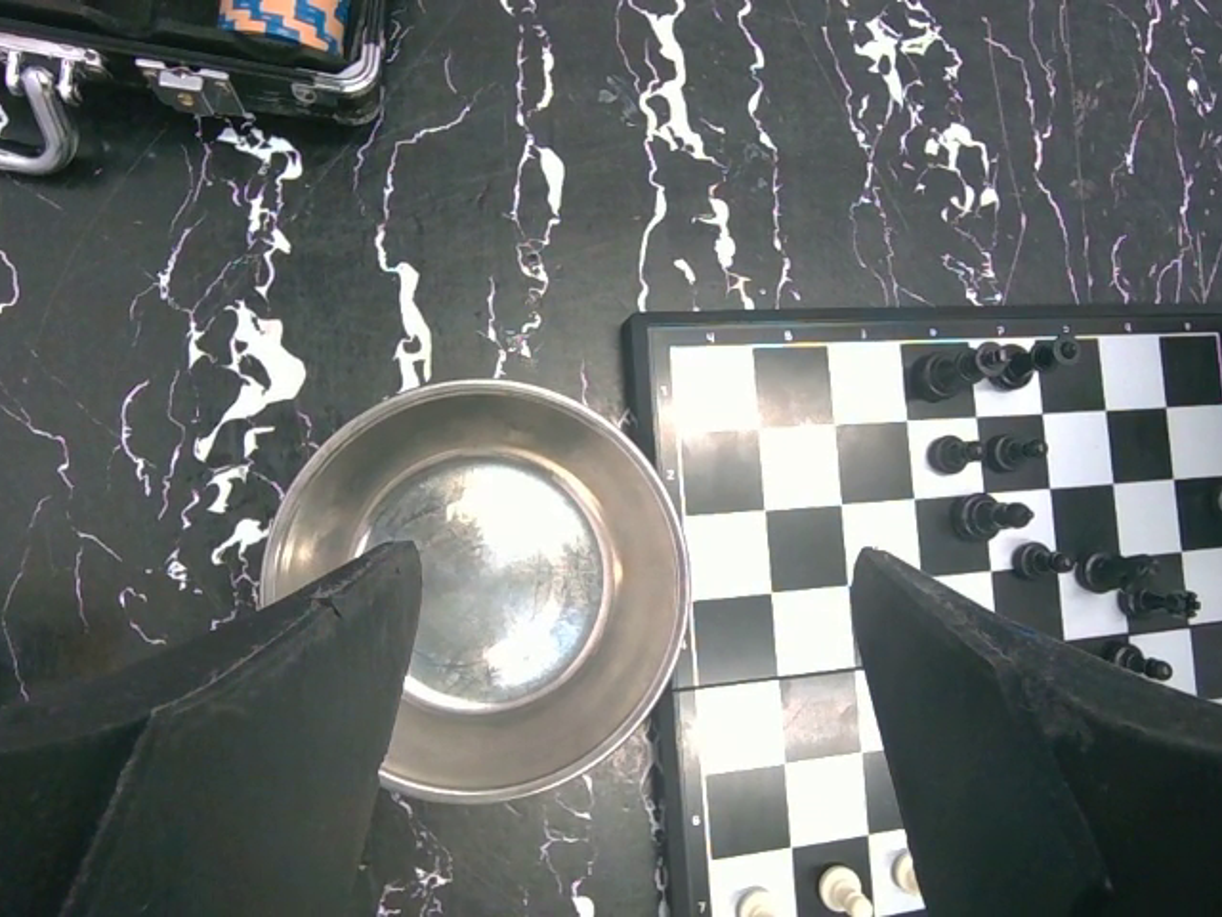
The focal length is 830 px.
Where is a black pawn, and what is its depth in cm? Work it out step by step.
Position in the image: (984, 516)
Endpoints: (951, 516), (1032, 516)
Apparent span = 1032 - 951 = 81 px
True span ≈ 3.2 cm
Depth = focal length × true span / apparent span = 830 × 3.2 / 81 = 32.8 cm
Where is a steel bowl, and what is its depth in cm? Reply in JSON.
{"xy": [478, 469], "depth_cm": 30.8}
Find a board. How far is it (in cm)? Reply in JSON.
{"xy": [787, 430], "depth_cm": 32.3}
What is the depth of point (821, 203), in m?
0.351
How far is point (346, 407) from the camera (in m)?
0.306
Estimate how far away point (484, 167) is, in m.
0.322
